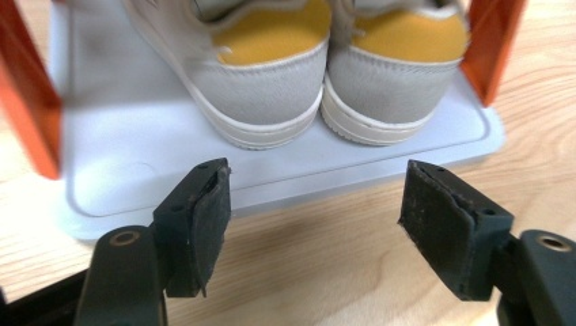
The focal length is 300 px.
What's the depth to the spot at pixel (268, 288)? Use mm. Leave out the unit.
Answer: 129
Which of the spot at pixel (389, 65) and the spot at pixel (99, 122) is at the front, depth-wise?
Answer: spot at pixel (389, 65)
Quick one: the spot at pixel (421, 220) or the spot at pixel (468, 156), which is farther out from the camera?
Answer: spot at pixel (468, 156)
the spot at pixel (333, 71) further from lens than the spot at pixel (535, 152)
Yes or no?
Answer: No.
